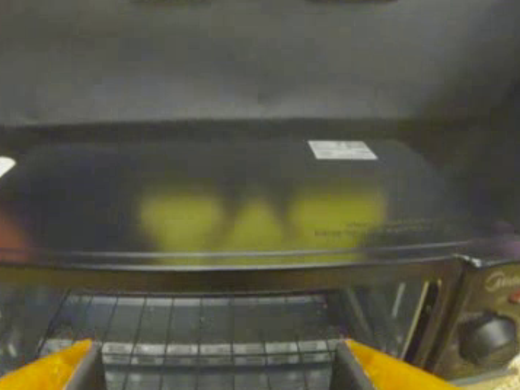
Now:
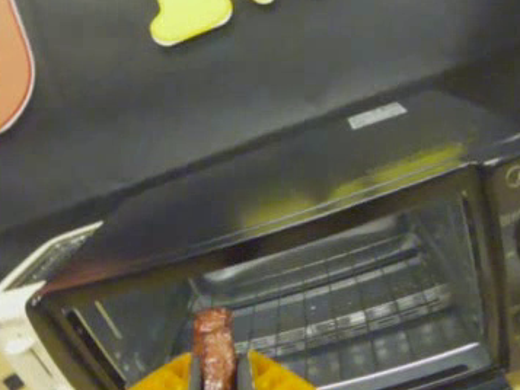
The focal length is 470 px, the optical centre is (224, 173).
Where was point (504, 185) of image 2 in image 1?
[481, 286]
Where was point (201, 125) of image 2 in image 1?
[133, 88]
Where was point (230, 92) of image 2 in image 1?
[178, 64]
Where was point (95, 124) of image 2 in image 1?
[22, 52]
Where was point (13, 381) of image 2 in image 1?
out of view
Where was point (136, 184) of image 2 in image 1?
[40, 128]
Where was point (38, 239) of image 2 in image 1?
out of view
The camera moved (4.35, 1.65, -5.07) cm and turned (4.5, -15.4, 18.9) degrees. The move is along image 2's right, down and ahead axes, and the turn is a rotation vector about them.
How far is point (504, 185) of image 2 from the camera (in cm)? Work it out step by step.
Same point in image 1: (481, 286)
Lens distortion: too large to triangulate
Depth ≈ 20.0 cm
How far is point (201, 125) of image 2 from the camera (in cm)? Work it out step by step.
Same point in image 1: (133, 88)
Lens distortion: too large to triangulate
Depth ≈ 61.5 cm
